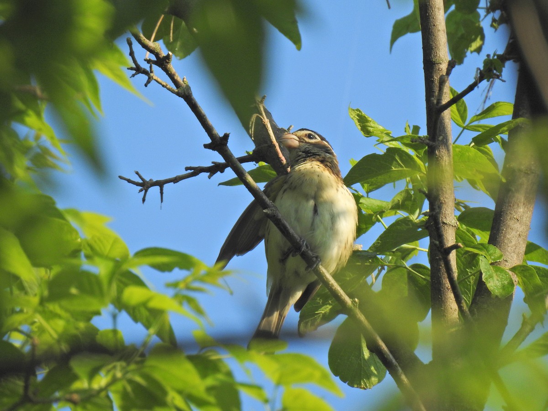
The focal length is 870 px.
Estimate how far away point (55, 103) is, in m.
0.351
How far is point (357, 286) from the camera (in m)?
0.700
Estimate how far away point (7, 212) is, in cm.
37.1
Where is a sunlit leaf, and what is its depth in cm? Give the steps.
Location: (354, 358)
Opposite edges: (337, 329), (371, 387)
Apparent size = √((371 - 337)² + (387 - 329)²) = 67 px
Real size ≈ 5.4 cm
Distance from the camera = focal length · real size / apparent size = 870 · 5.4 / 67 = 70.1 cm
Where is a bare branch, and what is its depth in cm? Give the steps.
Location: (181, 177)
Opposite edges: (118, 178), (255, 158)
Apparent size = √((255 - 118)² + (178 - 158)²) = 138 px
Real size ≈ 10.9 cm
Distance from the camera = focal length · real size / apparent size = 870 · 10.9 / 138 = 68.7 cm
